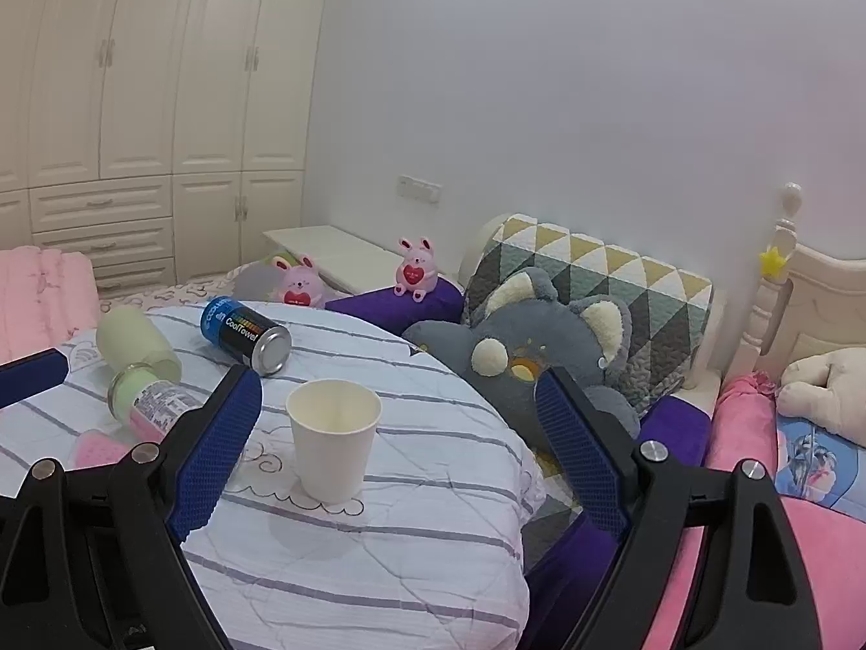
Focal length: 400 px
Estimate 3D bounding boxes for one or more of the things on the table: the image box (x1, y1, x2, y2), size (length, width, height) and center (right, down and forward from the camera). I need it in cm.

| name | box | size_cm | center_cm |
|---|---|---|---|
| white paper cup | [286, 379, 382, 504] | [7.0, 6.9, 8.4] | [-7.8, 9.7, 30.9] |

